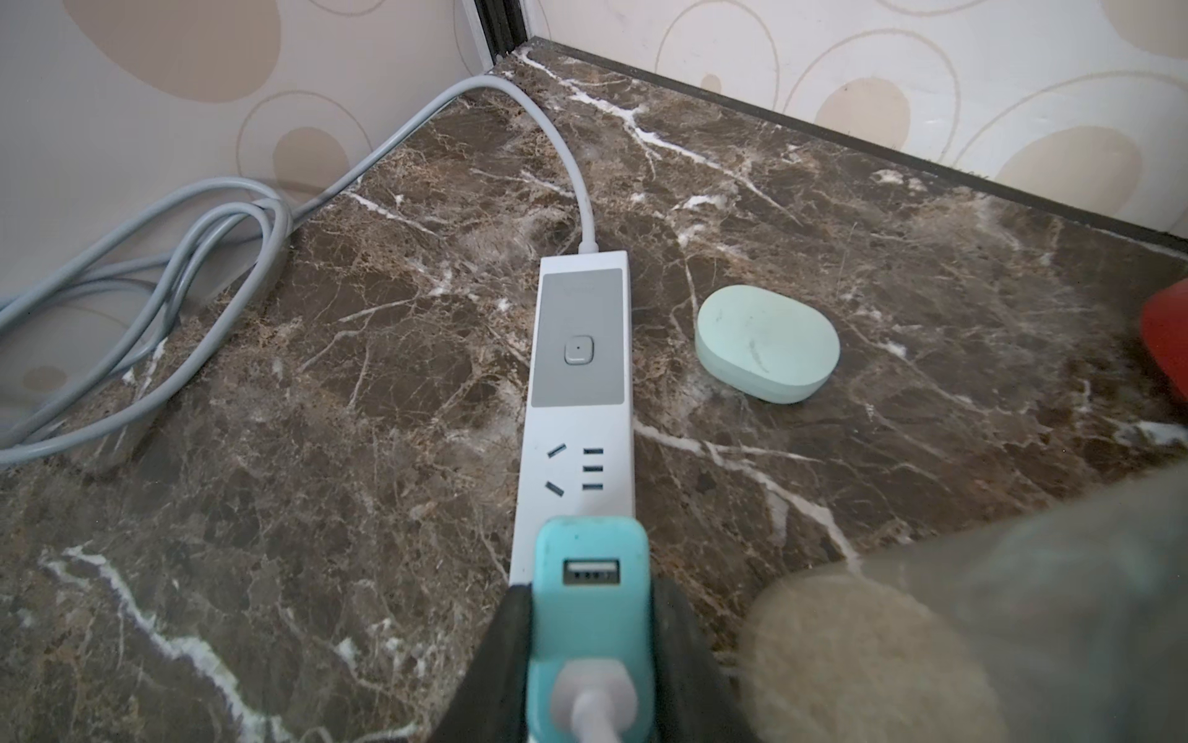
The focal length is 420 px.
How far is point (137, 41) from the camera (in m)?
0.245
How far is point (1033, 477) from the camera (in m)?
0.163
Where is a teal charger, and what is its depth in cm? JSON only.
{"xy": [591, 574], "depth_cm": 9.1}
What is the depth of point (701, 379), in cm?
20.0
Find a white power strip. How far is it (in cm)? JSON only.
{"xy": [575, 455], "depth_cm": 15.9}
